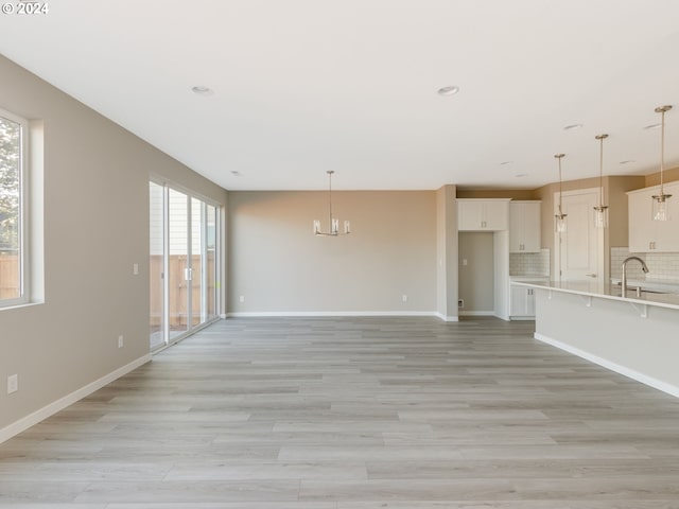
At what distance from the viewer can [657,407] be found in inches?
114

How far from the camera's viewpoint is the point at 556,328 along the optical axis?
16.0 ft

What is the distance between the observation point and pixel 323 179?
6273 millimetres

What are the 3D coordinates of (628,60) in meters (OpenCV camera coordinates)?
(2.08, -1.39, 2.43)

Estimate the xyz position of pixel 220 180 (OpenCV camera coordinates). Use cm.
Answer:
(-225, -139, 636)

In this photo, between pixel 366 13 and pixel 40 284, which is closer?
pixel 366 13

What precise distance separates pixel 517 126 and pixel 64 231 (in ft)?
15.0

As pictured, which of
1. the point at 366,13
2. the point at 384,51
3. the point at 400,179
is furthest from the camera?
the point at 400,179

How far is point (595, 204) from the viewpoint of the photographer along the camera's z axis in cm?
605

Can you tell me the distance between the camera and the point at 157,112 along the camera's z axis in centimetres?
333

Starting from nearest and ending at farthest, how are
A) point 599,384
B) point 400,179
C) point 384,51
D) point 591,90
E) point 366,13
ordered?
point 366,13
point 384,51
point 591,90
point 599,384
point 400,179

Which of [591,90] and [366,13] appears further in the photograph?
[591,90]

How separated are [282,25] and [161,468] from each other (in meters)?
2.83

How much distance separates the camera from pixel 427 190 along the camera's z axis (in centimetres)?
733

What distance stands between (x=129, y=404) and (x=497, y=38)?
4035mm

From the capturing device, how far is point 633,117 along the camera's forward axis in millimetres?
3443

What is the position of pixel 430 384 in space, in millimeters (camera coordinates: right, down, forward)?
(923, 1322, 3434)

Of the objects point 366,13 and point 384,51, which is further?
point 384,51

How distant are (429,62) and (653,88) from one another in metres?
2.03

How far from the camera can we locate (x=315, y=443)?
92.7 inches

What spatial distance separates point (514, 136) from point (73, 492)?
497 centimetres

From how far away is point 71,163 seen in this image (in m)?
3.02

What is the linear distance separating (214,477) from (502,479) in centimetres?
170
